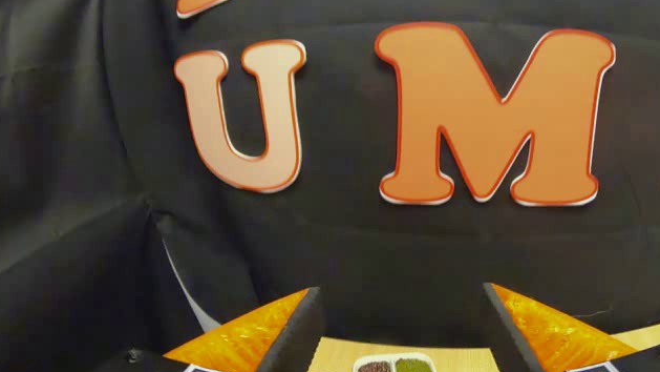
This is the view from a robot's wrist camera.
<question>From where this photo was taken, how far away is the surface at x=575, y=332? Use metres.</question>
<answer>0.083 metres</answer>
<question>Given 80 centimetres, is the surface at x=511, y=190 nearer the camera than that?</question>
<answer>yes</answer>
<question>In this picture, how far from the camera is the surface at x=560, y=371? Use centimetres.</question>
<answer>6.6 centimetres</answer>
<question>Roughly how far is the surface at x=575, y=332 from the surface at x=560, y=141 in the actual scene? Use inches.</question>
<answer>17.0 inches</answer>
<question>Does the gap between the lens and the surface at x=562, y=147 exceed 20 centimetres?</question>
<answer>yes</answer>
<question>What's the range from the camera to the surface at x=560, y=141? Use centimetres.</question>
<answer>40.5 centimetres</answer>
